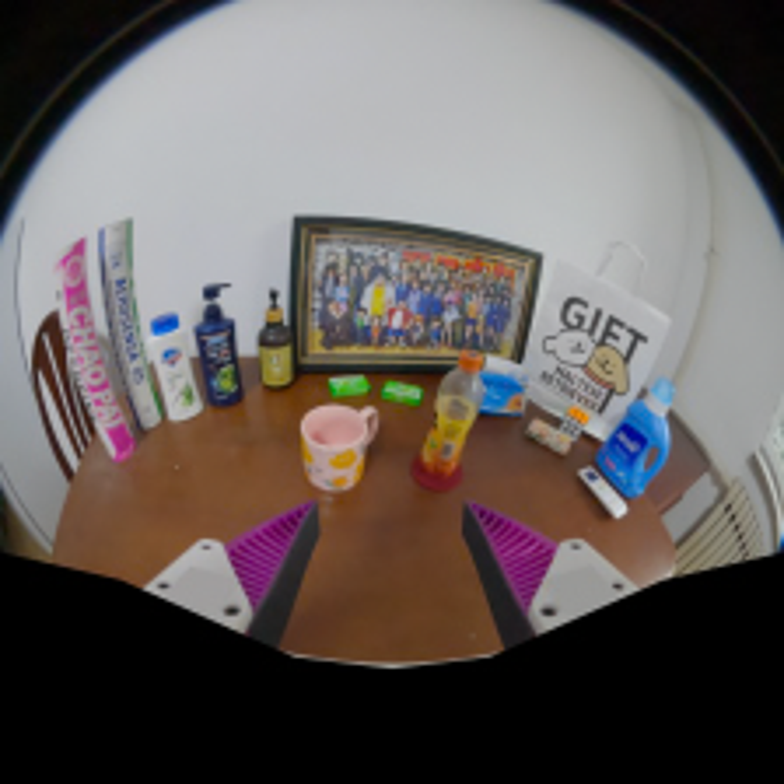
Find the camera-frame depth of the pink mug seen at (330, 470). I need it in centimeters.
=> 41
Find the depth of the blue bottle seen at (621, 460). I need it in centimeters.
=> 49
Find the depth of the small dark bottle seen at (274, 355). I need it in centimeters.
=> 57
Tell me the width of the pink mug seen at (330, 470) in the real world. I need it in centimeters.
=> 9
